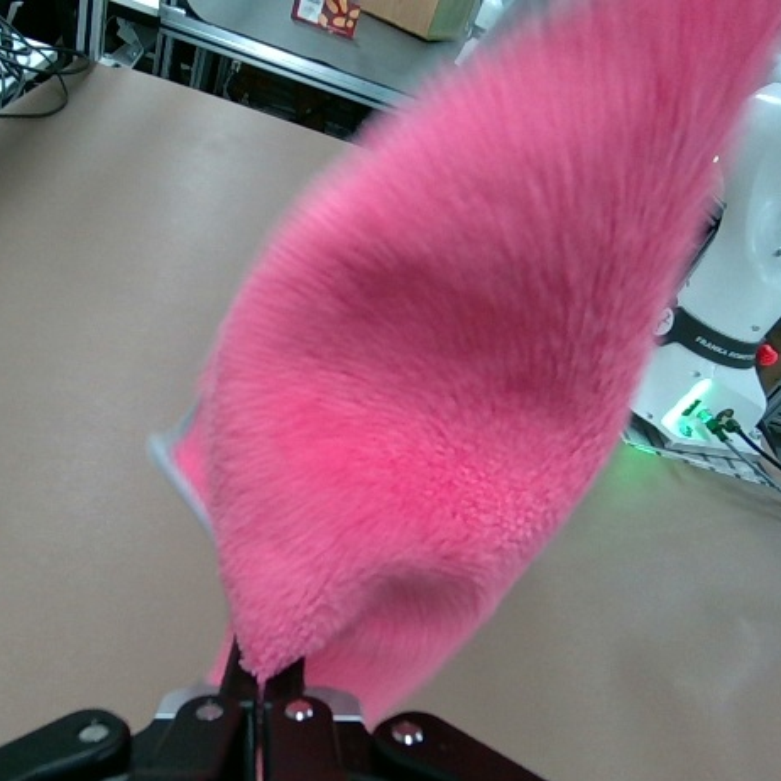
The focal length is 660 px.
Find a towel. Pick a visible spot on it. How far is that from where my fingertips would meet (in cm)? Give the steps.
Where the fingertips would meet: pixel (270, 660), depth ~ 16.4 cm
Towel: pixel (420, 379), depth ~ 14.9 cm
Ahead = object depth - fingertip depth = 14.9 - 16.4 = -1.5 cm
Right of the fingertips ~ 3.5 cm
Down from the fingertips ~ -7.0 cm
Straight-line distance = sqrt(ahead**2 + right**2 + down**2) = sqrt((-1.5)**2 + 3.5**2 + (-7.0)**2) = 8.0 cm
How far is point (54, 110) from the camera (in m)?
1.028
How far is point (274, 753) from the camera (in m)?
0.102
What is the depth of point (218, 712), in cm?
11.7
